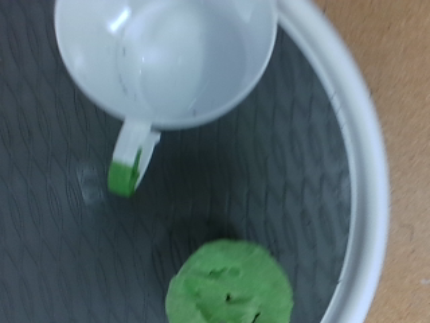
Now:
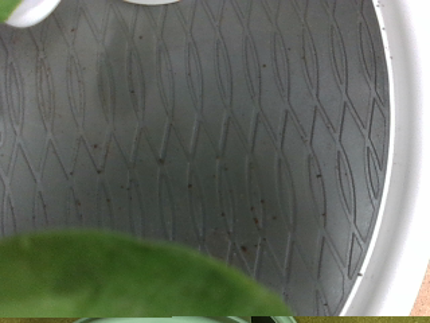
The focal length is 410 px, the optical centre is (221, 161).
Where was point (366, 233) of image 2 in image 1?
[339, 258]
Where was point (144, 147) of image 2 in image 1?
[195, 216]
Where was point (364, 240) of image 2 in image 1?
[339, 262]
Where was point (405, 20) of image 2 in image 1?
[356, 122]
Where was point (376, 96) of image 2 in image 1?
[341, 170]
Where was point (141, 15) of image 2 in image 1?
[185, 132]
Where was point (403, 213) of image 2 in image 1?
[361, 246]
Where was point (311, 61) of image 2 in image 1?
[297, 150]
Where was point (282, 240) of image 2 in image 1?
[287, 267]
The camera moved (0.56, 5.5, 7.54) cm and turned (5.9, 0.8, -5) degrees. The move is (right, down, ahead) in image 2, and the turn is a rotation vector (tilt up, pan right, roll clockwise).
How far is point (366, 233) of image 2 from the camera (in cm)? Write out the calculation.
In image 1: (339, 258)
Lens distortion: small
Corrected for the turn = (339, 258) rotated by (-5.9, -0.8, 5) degrees = (325, 313)
Parallax in y = 313 - 233 = 80 px
Pixels from centre = 313 - 161 = 152 px
Depth = (focal length · move down - pixels from centre · move ahead) / parallax = (410 · 5.5 - 152 · 7.54) / 80 = (2255 - 1146.08) / 80 = 1108.92 / 80 = 13.9 cm
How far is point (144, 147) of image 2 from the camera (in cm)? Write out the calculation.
In image 1: (195, 216)
Lens distortion: small
Corrected for the turn = (195, 216) rotated by (-5.9, -0.8, 5) degrees = (182, 257)
Parallax in y = 257 - 147 = 110 px
Pixels from centre = 257 - 161 = 96 px
Depth = (focal length · move down - pixels from centre · move ahead) / parallax = (410 · 5.5 - 96 · 7.54) / 110 = (2255 - 723.84) / 110 = 1531.16 / 110 = 13.9 cm
